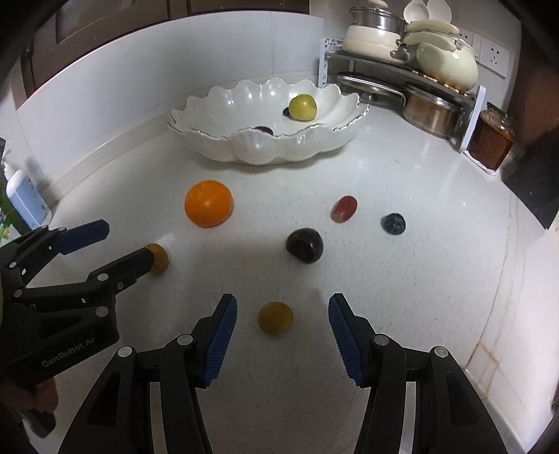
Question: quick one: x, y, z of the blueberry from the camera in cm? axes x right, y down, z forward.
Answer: (10.4, -1.5, 18.2)

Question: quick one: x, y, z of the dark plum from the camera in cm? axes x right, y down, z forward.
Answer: (1.6, 0.4, 15.8)

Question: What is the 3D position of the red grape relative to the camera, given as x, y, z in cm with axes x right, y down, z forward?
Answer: (5.6, -2.8, 19.0)

